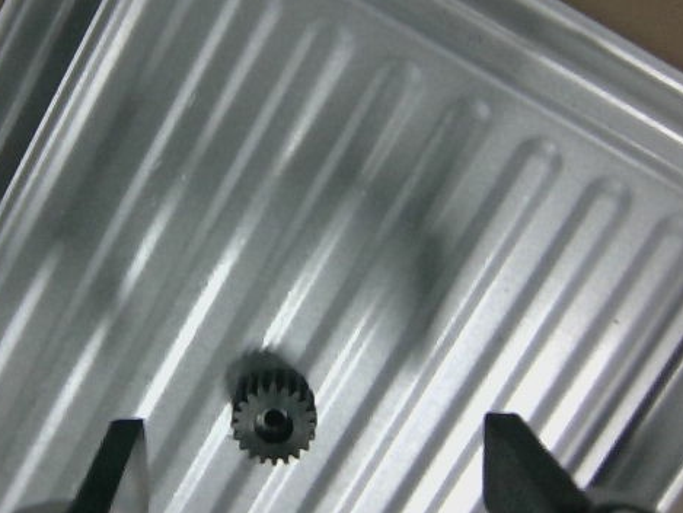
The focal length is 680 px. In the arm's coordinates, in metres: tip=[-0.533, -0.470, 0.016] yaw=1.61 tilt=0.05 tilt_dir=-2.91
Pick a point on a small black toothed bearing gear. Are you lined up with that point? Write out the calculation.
Small black toothed bearing gear: pixel (271, 410)
Where the gripper would land: (310, 429)
Offset right in the picture ≈ -0.010 m
Offset up in the picture ≈ 0.003 m
Picture right, in the arm's axes = (cos(yaw), sin(yaw)) = (cos(1.61), sin(1.61)) = (-0.039, 0.999)
Picture up, in the arm's axes = (-sin(yaw), cos(yaw)) = (-0.999, -0.039)
Move = offset right · picture right + offset up · picture up = -0.010 · (-0.039, 0.999) + 0.003 · (-0.999, -0.039) = (-0.003, -0.010) m
Goal = tip + move = (-0.533, -0.470) + (-0.003, -0.010) = (-0.536, -0.480) m
Length of the move = √((-0.003)² + (-0.010)²) = 0.010 m
Lined up (within 0.02 m)? 0.010 < 0.02, so yes
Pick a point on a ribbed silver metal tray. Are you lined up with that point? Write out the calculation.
Ribbed silver metal tray: pixel (376, 140)
Where the gripper would land: (310, 429)
Offset right in the picture ≈ 0.019 m
Offset up in the picture ≈ 0.071 m
Picture right, in the arm's axes = (cos(yaw), sin(yaw)) = (cos(1.61), sin(1.61)) = (-0.039, 0.999)
Picture up, in the arm's axes = (-sin(yaw), cos(yaw)) = (-0.999, -0.039)
Move = offset right · picture right + offset up · picture up = 0.019 · (-0.039, 0.999) + 0.071 · (-0.999, -0.039) = (-0.072, 0.016) m
Goal = tip + move = (-0.533, -0.470) + (-0.072, 0.016) = (-0.605, -0.454) m
Length of the move = √((-0.072)² + 0.016²) = 0.074 m
Lined up (within 0.02 m)? 0.074 ≥ 0.02, so no
